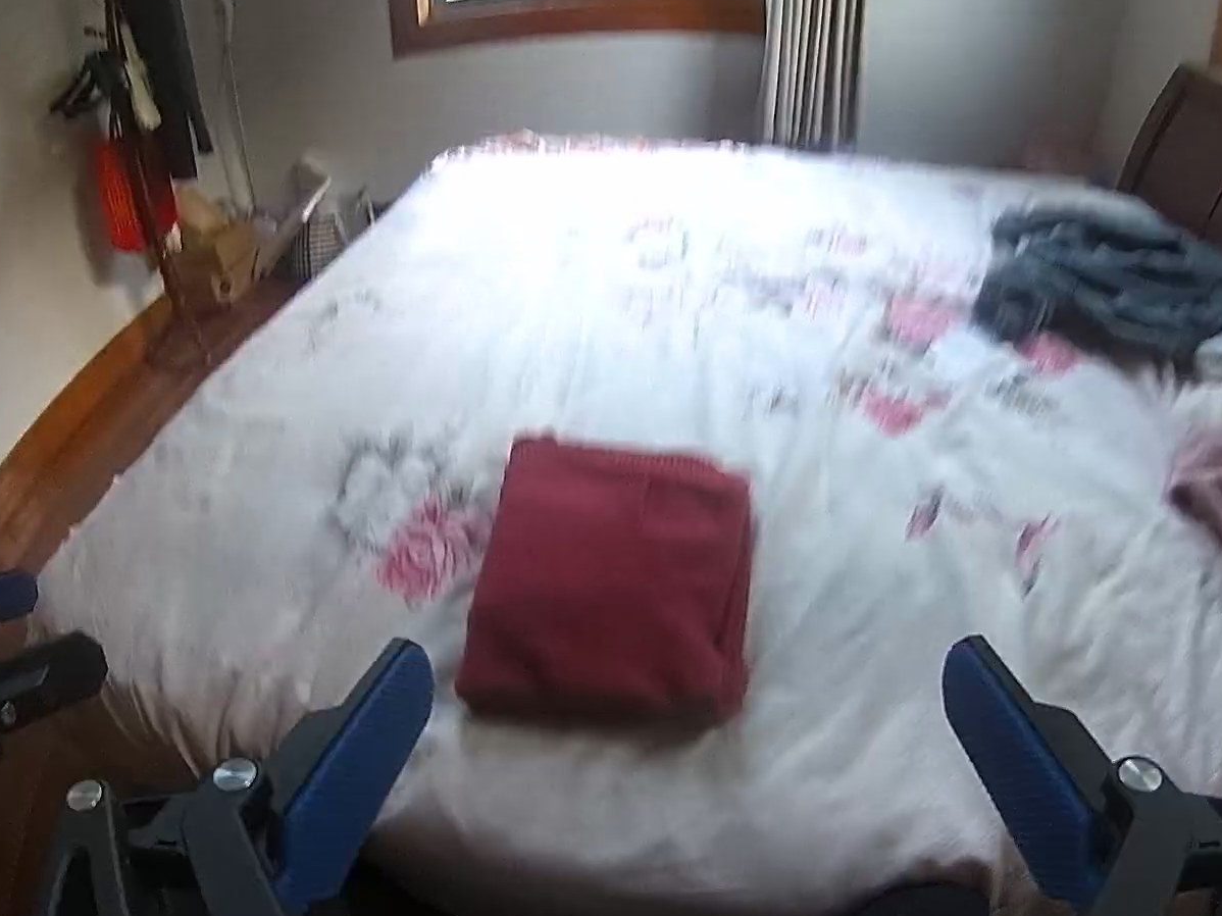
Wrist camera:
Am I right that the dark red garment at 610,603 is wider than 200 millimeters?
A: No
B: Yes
B
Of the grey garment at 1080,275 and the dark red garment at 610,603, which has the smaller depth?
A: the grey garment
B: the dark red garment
B
